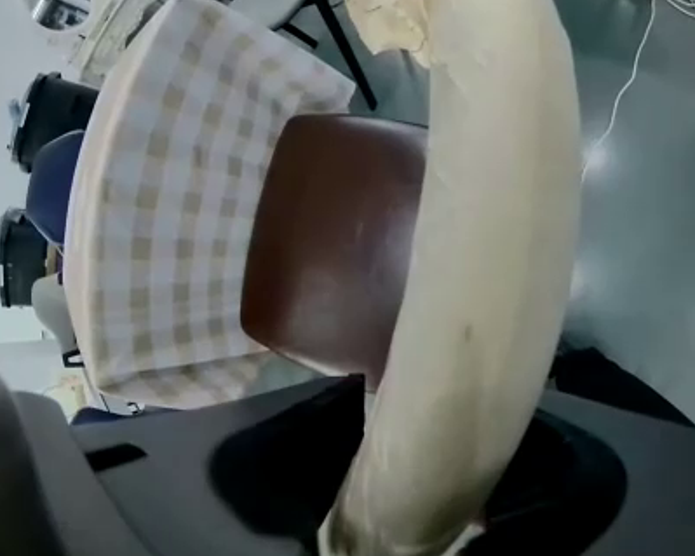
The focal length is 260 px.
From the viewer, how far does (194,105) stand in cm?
35.3

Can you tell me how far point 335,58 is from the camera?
913 millimetres

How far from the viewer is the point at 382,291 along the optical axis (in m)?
0.37

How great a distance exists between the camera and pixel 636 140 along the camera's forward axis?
0.37m

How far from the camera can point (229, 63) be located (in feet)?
1.18

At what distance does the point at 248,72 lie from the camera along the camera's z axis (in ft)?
1.29

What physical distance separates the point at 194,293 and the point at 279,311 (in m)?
0.16

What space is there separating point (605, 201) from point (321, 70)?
754 mm

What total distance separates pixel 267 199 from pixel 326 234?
14.1cm

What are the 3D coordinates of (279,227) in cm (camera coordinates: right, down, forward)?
(-11.5, -8.2, 44.4)

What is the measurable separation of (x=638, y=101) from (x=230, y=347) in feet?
3.98

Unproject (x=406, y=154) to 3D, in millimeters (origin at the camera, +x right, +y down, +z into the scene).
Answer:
(80, -180, 351)

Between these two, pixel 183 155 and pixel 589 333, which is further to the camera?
pixel 589 333

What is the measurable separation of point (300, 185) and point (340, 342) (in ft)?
0.84

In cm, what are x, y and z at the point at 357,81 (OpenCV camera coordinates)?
(0.4, -57.9, 66.7)

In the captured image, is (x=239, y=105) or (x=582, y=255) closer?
(x=239, y=105)

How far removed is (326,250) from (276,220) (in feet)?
0.38

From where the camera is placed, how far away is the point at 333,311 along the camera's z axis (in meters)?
0.40

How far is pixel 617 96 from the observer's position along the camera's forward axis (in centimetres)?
38.2

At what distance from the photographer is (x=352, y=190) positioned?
1.263 ft

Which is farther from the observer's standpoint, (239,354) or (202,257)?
(239,354)
